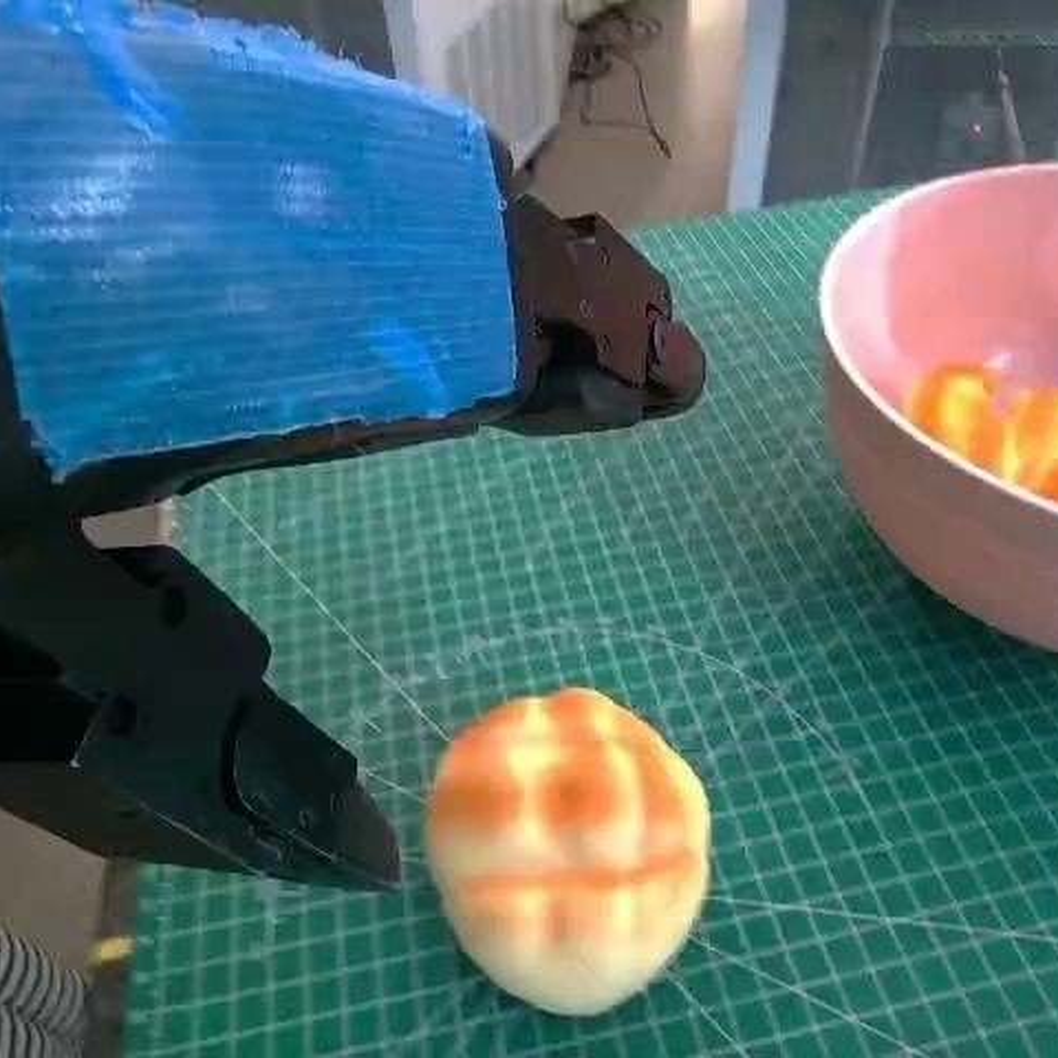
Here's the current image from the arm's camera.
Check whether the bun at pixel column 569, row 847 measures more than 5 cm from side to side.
Yes.
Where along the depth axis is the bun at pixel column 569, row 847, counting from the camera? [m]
Approximately 0.192 m.
